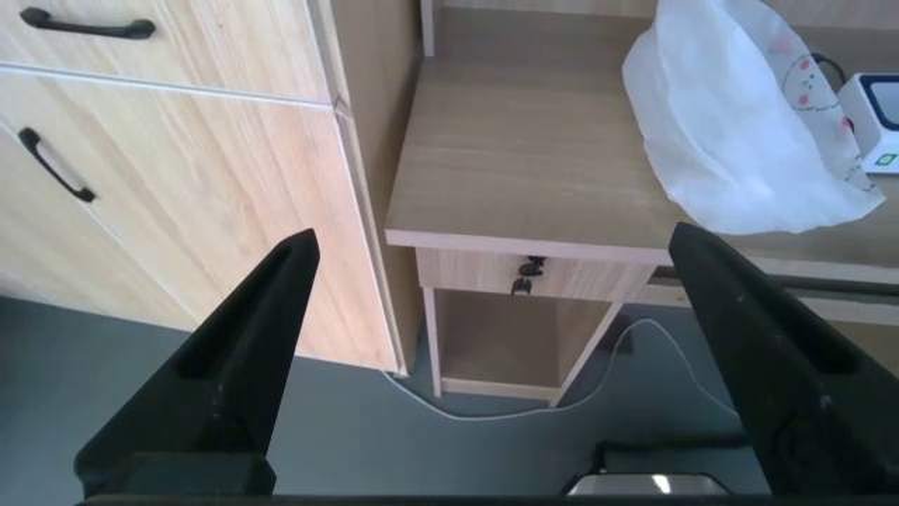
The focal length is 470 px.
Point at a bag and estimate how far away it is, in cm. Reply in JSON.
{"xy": [731, 114], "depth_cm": 46.0}
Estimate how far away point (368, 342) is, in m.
0.923
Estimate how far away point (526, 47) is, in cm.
68.9
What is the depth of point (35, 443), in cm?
105.3
